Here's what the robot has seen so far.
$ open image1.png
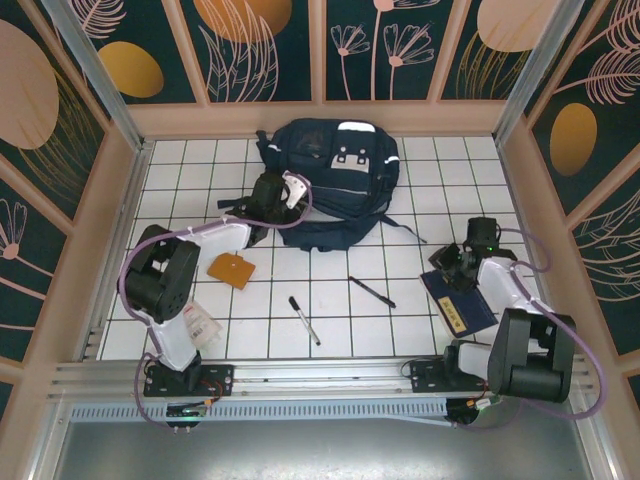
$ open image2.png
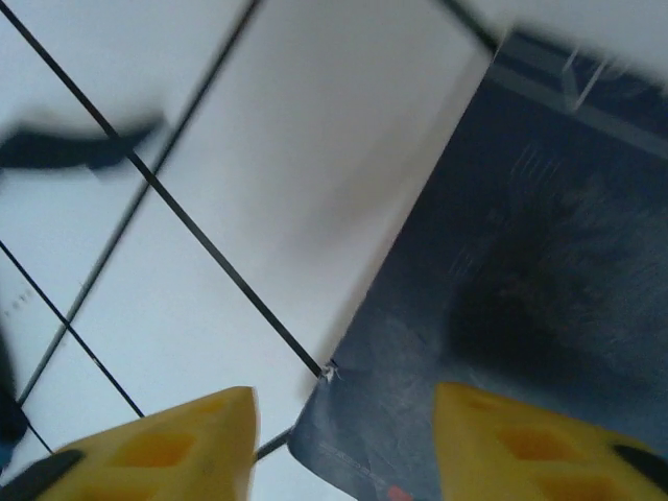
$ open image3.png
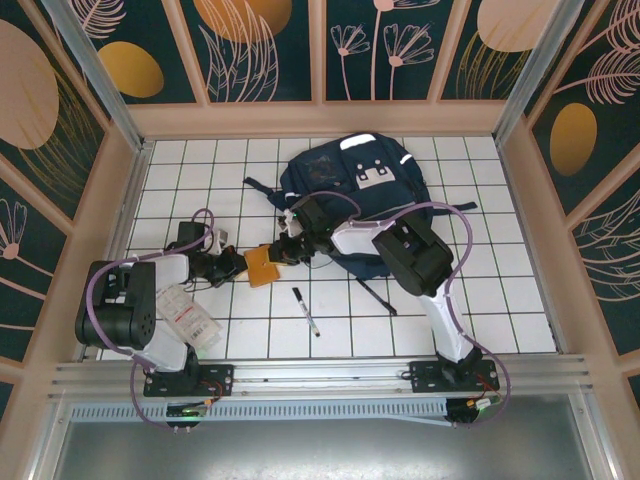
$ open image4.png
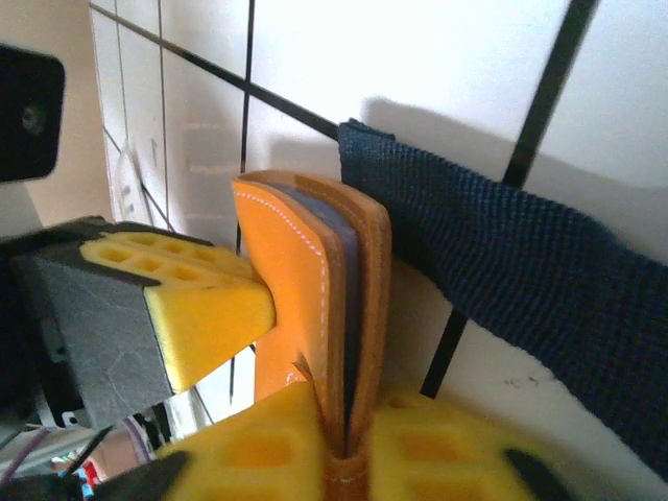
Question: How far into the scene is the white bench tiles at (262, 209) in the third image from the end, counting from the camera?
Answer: Roughly 12.7 cm.

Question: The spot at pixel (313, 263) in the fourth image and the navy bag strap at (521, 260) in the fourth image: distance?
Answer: Somewhere around 3.9 cm.

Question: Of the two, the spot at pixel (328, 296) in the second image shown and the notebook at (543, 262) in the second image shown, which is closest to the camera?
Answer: Pretty sure it's the notebook at (543, 262) in the second image shown.

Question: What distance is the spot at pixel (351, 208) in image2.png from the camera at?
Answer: Close to 11.5 cm.

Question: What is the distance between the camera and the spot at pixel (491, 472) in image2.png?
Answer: Its depth is about 6.1 cm.

